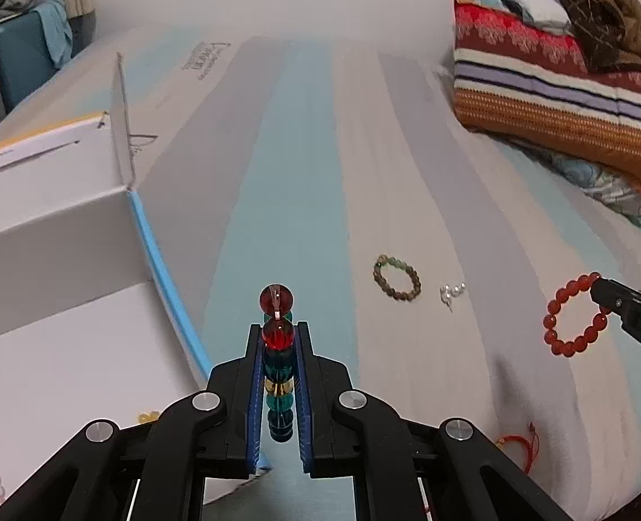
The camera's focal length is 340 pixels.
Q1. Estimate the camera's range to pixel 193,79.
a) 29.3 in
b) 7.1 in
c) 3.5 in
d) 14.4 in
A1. a) 29.3 in

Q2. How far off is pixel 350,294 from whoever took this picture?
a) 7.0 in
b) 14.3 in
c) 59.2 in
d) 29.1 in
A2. b) 14.3 in

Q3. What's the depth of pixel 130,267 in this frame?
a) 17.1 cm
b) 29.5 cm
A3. b) 29.5 cm

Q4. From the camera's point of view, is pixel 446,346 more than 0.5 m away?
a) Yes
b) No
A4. b) No

